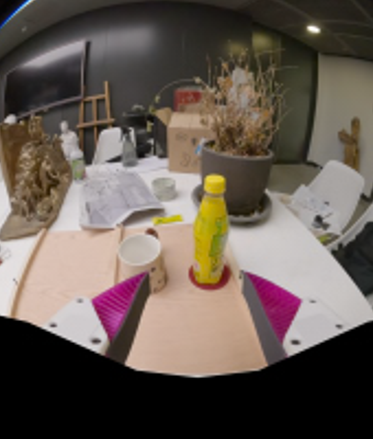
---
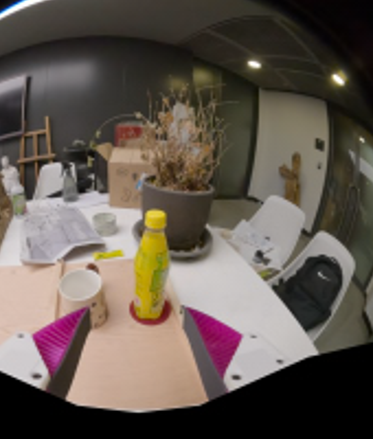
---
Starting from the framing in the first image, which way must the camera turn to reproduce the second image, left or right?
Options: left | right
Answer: right
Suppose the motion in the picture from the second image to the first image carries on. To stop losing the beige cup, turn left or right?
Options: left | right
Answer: right
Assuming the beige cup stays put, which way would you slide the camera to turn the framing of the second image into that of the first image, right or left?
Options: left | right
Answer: left
